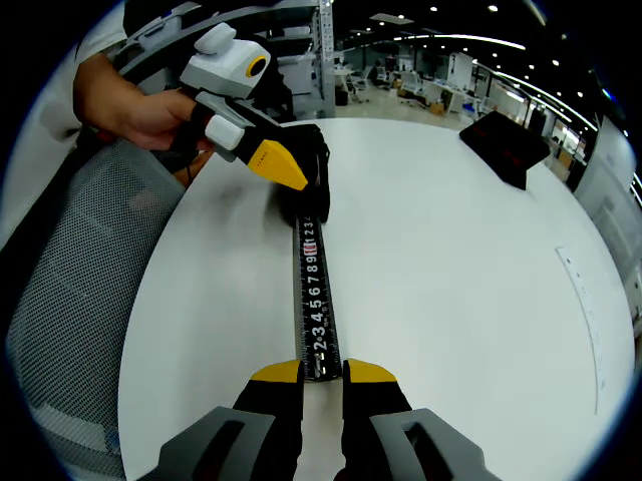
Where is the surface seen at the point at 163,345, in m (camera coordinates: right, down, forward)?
(-0.141, 0.079, 0.134)

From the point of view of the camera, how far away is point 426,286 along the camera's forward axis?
0.16m

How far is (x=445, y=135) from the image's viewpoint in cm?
37.7

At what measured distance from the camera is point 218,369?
127 millimetres

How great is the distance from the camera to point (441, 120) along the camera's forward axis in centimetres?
255.0

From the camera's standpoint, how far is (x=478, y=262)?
0.17 m

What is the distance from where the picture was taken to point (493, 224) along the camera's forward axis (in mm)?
204

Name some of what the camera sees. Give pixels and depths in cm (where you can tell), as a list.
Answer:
- mesh chair (81,302)
- black tape measure case (309,165): 18.4 cm

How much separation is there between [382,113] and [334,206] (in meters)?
3.17

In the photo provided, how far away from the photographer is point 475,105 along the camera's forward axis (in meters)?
2.70

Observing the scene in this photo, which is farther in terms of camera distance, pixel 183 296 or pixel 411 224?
pixel 411 224

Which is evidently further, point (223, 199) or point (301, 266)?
point (223, 199)

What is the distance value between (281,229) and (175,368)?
0.545ft

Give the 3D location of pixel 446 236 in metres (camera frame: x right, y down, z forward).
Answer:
(0.128, -0.018, 0.194)

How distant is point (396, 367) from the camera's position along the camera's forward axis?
0.418 ft

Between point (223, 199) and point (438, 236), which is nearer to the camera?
point (438, 236)

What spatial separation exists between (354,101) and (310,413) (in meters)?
4.04

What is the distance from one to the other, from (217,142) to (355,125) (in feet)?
1.13
